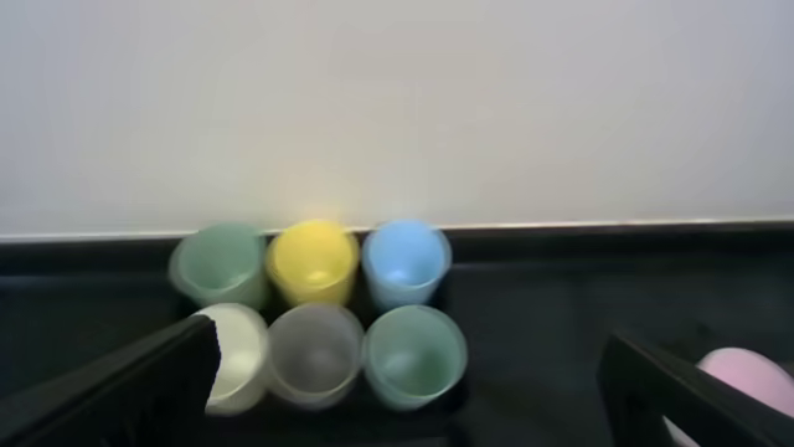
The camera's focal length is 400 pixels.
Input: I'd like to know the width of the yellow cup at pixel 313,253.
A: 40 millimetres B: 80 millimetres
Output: B
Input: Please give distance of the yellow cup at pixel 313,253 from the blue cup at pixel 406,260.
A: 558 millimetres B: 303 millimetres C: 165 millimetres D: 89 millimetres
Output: D
